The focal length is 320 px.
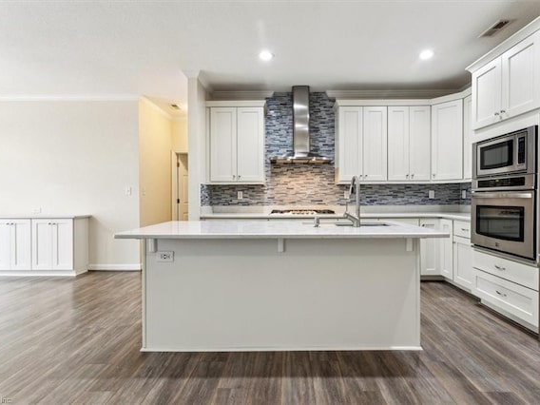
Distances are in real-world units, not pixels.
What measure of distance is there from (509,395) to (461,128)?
3281mm

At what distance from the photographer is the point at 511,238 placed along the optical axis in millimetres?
2633

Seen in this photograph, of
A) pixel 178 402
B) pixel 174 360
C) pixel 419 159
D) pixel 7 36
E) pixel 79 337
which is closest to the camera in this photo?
pixel 178 402

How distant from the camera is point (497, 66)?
9.28 feet

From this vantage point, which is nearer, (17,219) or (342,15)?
(342,15)

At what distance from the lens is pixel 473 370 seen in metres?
2.01

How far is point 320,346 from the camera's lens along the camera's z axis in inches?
90.8

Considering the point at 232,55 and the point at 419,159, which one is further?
the point at 419,159

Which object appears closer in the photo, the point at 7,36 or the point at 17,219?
the point at 7,36

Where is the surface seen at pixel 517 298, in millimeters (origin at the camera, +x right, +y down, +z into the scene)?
(2085, 812, 2593)

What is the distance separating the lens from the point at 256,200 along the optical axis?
485 centimetres

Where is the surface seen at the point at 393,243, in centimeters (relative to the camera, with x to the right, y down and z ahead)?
(90, 30, 229)

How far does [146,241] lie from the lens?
2.36m

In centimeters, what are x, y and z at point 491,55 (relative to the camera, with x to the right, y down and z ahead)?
(207, -138, 290)

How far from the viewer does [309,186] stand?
4.82 metres

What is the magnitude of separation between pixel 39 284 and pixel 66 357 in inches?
99.6

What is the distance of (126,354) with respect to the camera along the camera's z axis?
2.35m

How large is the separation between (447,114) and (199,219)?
356cm

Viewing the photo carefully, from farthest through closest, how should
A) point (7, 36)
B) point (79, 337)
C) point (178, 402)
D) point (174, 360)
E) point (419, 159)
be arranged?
point (419, 159), point (7, 36), point (79, 337), point (174, 360), point (178, 402)

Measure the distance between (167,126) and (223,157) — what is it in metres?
2.35

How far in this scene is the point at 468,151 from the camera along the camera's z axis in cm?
398

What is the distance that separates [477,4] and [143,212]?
4917 mm

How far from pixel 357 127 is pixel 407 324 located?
2.89m
